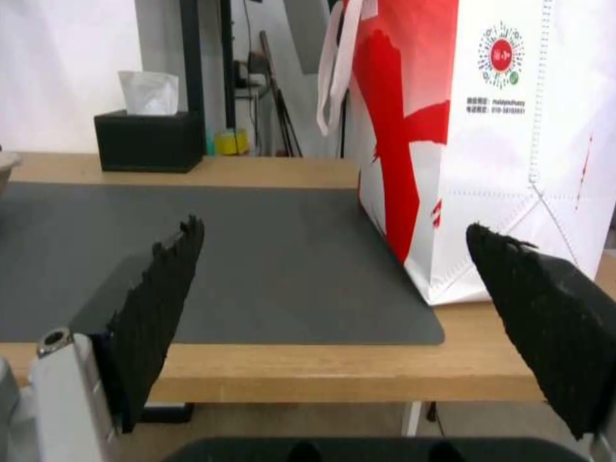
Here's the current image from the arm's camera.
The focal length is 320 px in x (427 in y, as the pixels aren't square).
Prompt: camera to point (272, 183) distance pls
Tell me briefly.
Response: Approximately 671 mm.

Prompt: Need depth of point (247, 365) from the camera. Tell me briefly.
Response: Close to 278 mm.

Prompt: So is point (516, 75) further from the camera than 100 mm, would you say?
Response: Yep.

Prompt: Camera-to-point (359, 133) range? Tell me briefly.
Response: Approximately 413 mm.

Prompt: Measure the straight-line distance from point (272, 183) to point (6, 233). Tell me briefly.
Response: Around 434 mm.

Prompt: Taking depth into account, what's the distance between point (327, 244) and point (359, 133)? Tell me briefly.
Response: 126 mm

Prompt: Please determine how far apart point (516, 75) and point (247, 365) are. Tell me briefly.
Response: ~323 mm

